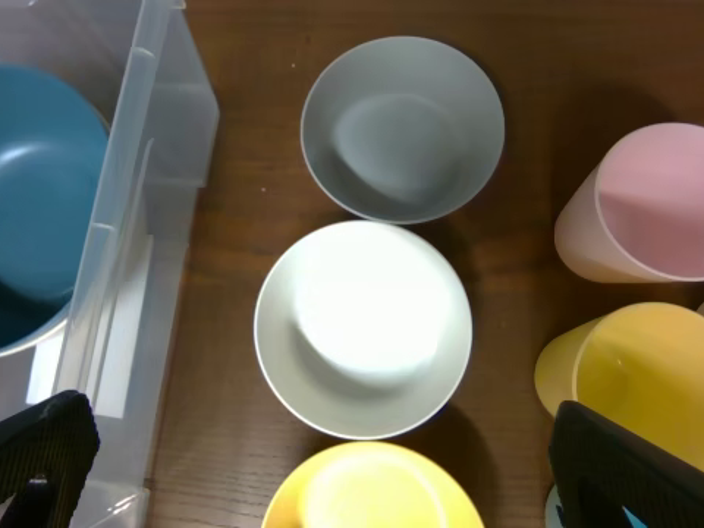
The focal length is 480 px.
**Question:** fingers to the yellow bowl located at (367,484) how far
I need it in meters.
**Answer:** approx. 0.219 m

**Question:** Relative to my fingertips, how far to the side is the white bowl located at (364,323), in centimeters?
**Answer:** 3.0 cm to the right

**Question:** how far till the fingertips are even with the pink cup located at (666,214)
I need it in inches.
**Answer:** approx. 7.4 in

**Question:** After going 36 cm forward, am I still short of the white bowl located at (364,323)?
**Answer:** nope

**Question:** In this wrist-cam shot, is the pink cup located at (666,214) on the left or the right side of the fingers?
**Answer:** right

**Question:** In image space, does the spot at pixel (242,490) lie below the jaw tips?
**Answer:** yep

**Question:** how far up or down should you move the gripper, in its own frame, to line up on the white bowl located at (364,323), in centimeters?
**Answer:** 9.1 cm down

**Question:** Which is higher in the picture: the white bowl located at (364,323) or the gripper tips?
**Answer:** the white bowl located at (364,323)

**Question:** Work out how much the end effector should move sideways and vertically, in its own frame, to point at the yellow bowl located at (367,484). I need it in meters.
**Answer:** 0.031 m to the right / 0.170 m down

